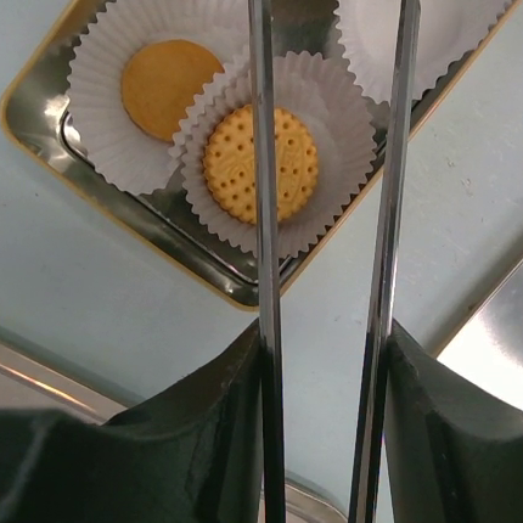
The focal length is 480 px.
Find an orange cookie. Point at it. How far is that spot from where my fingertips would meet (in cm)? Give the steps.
Where the fingertips would meet: at (325, 328), depth ≈ 14.9 cm
Orange cookie: at (163, 76), depth ≈ 19.5 cm
Ahead = object depth - fingertip depth = 19.5 - 14.9 = 4.6 cm
Right of the fingertips ≈ -6.7 cm
Down from the fingertips ≈ -9.8 cm
Total distance = sqrt(ahead^2 + right^2 + down^2) = sqrt(4.6^2 + (-6.7)^2 + (-9.8)^2) = 12.7 cm
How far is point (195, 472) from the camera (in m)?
0.06
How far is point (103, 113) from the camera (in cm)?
18.6
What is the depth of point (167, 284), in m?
0.22
